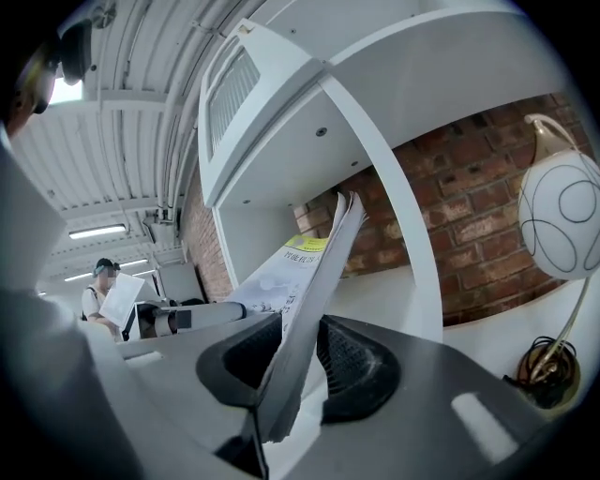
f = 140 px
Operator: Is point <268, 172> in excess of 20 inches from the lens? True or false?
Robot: False
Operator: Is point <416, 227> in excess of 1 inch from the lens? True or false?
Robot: True
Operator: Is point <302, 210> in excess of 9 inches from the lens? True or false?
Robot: True
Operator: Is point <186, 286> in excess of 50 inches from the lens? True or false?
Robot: True
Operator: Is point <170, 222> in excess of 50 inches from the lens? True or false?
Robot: True
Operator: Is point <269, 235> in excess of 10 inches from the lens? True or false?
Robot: True
